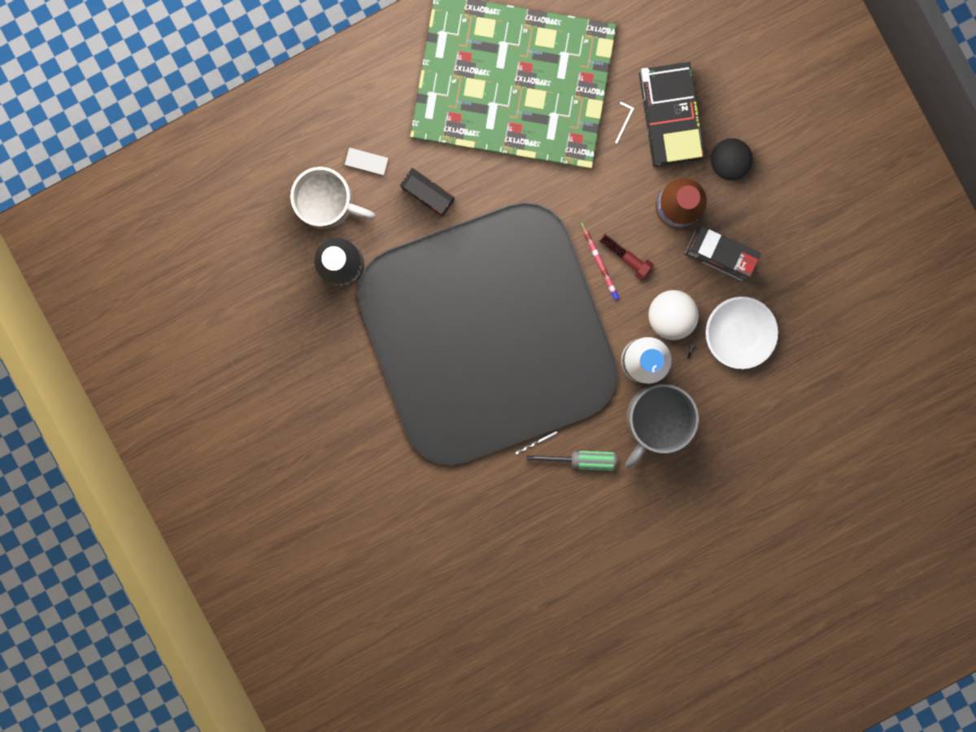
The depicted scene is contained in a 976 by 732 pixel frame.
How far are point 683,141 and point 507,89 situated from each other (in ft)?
0.82

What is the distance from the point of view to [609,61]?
429.5 cm

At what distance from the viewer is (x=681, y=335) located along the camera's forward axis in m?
4.27

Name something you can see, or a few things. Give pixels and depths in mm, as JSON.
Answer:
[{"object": "tray", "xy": [487, 333], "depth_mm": 4316}, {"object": "bottle", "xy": [681, 203], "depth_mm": 4088}]

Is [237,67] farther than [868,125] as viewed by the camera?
Yes

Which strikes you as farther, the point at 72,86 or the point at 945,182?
the point at 72,86

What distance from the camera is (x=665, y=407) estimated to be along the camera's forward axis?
4.32m

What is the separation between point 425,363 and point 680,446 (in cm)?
37.0

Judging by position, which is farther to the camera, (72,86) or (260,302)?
(72,86)

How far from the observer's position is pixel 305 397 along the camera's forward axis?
14.170 feet

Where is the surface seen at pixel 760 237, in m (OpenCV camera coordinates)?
(0.367, -0.173, 4.319)

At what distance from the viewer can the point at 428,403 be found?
14.160 ft

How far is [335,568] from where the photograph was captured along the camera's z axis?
4.32m

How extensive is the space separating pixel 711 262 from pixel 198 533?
782mm

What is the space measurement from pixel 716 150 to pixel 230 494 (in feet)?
2.62

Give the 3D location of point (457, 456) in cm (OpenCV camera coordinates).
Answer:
(-4.1, 12.2, 431.6)

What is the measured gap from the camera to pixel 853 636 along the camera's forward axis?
4.32 m

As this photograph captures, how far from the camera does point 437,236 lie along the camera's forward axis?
169.93 inches
